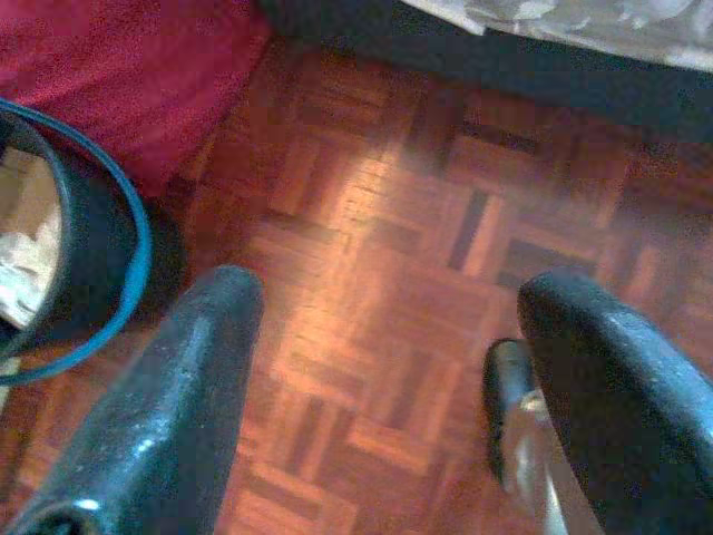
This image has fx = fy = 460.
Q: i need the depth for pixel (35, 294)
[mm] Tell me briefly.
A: 585 mm, roughly.
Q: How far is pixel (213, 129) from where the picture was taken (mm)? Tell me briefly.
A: Approximately 734 mm.
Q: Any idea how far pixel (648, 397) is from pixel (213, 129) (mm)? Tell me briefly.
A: It comes to 765 mm.
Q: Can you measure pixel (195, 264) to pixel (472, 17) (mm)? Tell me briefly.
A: Straight line: 525 mm.
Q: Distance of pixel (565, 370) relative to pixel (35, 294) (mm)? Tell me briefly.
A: About 680 mm, straight-line.
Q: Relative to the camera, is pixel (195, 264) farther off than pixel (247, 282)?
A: yes
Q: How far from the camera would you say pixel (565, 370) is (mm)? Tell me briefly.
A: It's 83 mm away.
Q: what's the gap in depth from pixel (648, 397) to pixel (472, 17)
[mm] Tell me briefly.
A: It's 436 mm deeper.
